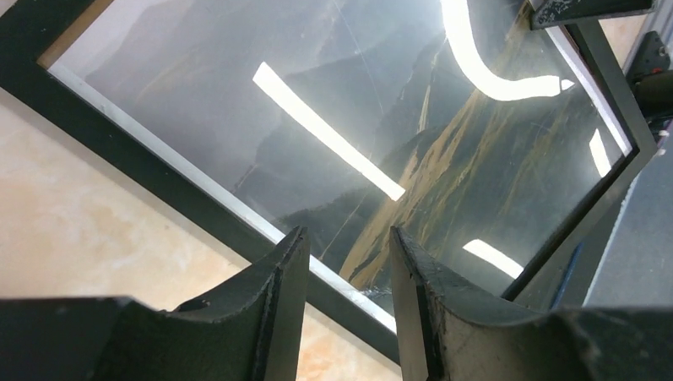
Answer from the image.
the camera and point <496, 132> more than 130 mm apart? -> yes
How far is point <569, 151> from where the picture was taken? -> 343 mm
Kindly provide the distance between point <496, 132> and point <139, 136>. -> 276 mm
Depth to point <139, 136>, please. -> 224 mm
